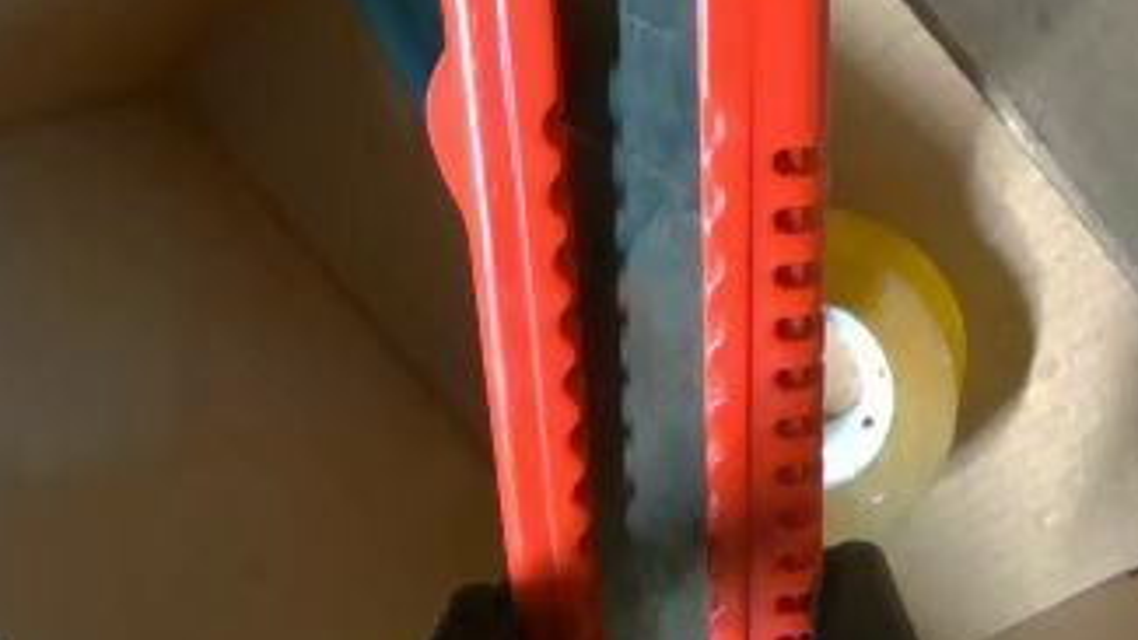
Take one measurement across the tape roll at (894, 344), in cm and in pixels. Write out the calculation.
True size ≈ 4.9 cm
Opposite edges: (894, 232), (894, 519)
Apparent size = 519 − 232 = 287 px
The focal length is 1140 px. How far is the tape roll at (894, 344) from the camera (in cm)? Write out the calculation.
Distance from the camera = focal length × true size / apparent size = 1140 × 4.9 / 287 = 19.5 cm
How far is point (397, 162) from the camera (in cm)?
21.6
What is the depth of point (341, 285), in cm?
22.8
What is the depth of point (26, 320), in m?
0.17
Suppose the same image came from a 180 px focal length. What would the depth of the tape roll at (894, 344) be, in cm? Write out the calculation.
Distance from the camera = focal length × true size / apparent size = 180 × 4.9 / 287 = 3.1 cm
